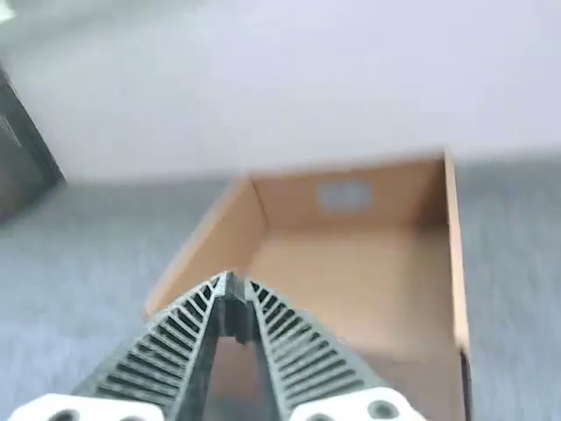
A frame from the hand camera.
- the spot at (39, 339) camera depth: 15.4 in
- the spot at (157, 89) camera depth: 21.3 in
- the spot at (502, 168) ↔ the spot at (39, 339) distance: 19.3 in
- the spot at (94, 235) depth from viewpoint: 22.3 in
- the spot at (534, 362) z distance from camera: 8.8 in
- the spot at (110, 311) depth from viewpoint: 15.6 in
